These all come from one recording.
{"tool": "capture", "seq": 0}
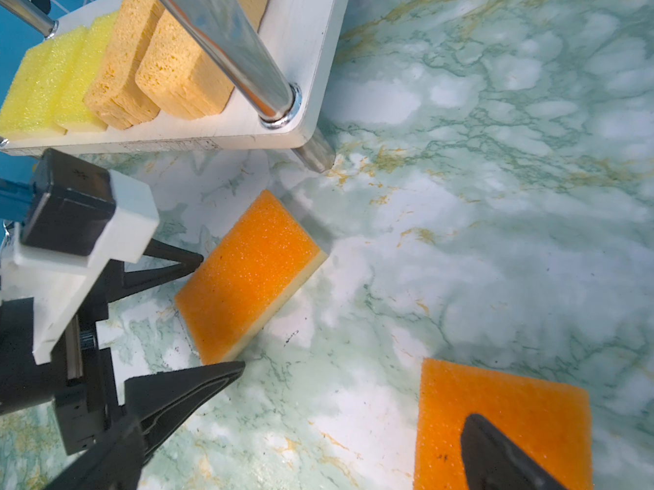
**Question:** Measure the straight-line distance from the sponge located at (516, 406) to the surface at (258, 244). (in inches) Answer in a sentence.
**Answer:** From the sponge located at (516, 406) to the surface at (258, 244) it is 6.9in.

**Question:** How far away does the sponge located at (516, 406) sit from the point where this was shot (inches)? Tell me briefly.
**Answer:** The sponge located at (516, 406) is at a depth of 6.1in.

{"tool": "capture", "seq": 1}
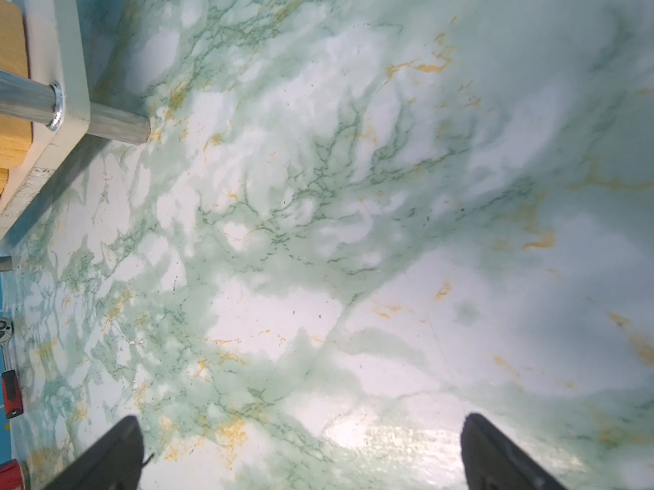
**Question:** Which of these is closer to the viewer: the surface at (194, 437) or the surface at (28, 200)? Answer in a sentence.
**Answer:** Comparing the surface at (194, 437) and the surface at (28, 200), the smaller distance from the camera belongs to the surface at (194, 437).

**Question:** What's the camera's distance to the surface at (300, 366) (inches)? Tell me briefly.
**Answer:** Measured from the camera, the surface at (300, 366) is 7.2in away.

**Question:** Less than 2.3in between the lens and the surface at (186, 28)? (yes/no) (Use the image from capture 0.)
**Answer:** No.

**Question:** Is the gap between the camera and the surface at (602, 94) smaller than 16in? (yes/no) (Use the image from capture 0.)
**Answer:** Yes.

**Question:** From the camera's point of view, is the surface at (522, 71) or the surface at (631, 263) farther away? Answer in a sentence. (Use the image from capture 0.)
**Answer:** Of the surface at (631, 263) and the surface at (522, 71), the one sitting further away is the surface at (522, 71).

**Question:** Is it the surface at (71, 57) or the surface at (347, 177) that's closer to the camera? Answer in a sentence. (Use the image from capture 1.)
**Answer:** When the surface at (71, 57) and the surface at (347, 177) are compared by distance to the camera, the closer is the surface at (347, 177).

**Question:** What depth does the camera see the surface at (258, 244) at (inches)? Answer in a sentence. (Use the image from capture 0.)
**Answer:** The z-distance from the camera to the surface at (258, 244) is 9.5in.

